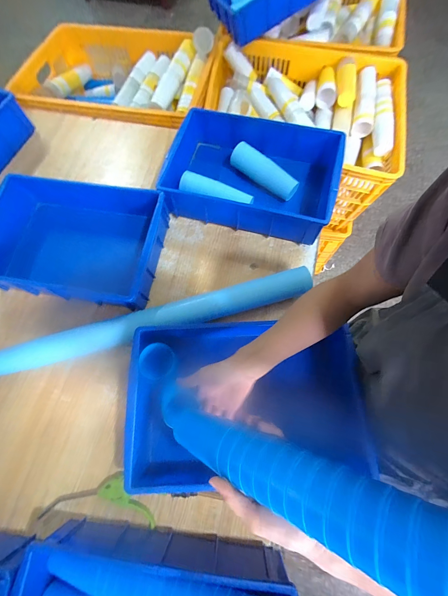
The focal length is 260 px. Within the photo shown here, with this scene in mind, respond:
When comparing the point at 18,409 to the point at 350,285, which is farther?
the point at 18,409

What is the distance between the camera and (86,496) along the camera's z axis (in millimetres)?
483

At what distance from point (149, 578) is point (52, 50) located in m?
1.476

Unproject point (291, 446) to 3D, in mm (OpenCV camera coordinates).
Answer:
(68, 150, 259)

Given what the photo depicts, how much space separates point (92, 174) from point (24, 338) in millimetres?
475

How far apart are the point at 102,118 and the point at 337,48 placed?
816 mm

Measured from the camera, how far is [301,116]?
0.892 m

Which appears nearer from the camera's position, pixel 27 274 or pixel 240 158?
pixel 27 274

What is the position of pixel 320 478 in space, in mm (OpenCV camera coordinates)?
(85, 161, 226)

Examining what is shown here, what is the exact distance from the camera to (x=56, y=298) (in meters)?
0.608

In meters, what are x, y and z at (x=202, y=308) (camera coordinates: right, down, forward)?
(-0.046, 0.023, 0.555)

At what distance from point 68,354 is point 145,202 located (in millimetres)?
384

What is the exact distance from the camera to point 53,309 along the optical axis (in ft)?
1.986

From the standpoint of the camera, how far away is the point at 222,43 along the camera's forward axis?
0.914 m

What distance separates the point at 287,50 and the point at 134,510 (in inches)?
53.46

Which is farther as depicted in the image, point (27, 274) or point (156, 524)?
point (27, 274)

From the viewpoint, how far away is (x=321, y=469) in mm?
231

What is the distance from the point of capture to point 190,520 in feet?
1.539

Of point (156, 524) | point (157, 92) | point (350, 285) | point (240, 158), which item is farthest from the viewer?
point (157, 92)

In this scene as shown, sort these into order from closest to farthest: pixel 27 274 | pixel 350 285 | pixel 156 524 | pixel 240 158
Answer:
pixel 350 285 < pixel 156 524 < pixel 27 274 < pixel 240 158

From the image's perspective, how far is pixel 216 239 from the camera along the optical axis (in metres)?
0.662

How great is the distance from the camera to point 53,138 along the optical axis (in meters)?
0.759

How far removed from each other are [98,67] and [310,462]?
4.854 feet
